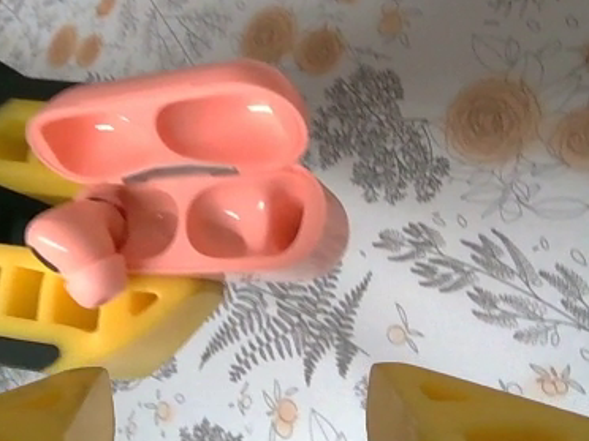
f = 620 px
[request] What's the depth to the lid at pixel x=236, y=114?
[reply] Maybe 11 centimetres.
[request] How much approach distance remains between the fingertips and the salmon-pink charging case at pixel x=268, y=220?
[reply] 4 centimetres in the pointing direction.
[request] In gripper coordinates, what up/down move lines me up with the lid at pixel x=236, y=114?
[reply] Move 3 centimetres up.
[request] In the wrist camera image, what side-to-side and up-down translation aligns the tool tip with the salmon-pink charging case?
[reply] 1 centimetre right and 1 centimetre up.
